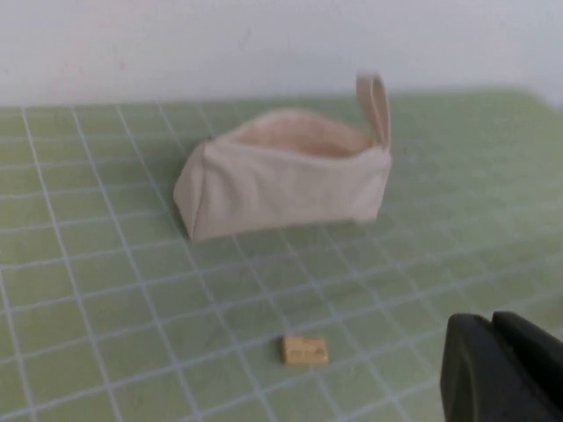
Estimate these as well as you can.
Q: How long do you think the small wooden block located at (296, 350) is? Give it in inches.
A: Somewhere around 1.4 inches.
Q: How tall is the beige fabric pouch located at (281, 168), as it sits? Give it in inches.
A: It's 5.5 inches tall.
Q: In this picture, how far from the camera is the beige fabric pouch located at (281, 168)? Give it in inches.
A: About 17.1 inches from the camera.
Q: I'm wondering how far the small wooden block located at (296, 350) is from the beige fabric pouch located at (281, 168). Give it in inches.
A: About 5.7 inches, straight-line.
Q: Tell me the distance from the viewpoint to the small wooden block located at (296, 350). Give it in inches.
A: Roughly 15.9 inches from the viewpoint.
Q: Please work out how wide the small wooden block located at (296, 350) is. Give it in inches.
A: About 0.8 inches, judging by the image.
